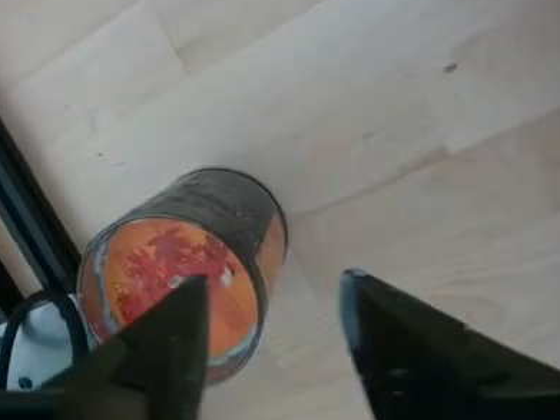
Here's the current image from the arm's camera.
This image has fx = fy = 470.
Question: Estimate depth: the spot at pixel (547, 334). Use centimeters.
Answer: 24.6 cm, roughly.

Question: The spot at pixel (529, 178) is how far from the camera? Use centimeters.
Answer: I'd estimate 22.5 cm.

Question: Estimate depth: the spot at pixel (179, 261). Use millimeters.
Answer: Approximately 160 mm.

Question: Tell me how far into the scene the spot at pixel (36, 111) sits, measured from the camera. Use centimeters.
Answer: It's roughly 24.1 cm from the lens.

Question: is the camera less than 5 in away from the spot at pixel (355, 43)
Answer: no

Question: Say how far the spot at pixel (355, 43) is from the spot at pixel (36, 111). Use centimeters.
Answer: Roughly 17.1 cm in a straight line.

